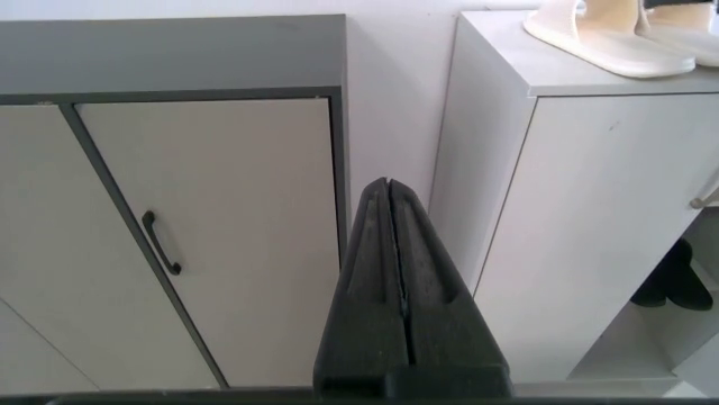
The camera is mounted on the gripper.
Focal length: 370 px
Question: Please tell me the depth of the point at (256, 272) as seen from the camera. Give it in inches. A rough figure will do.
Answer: The depth is 18 inches.

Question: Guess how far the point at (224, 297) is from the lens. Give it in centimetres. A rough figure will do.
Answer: The point at (224, 297) sits about 49 centimetres away.

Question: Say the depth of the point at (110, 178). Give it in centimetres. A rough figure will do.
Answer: 36 centimetres or so.

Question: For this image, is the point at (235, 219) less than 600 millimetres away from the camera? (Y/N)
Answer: Y

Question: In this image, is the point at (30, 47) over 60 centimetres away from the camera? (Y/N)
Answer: N

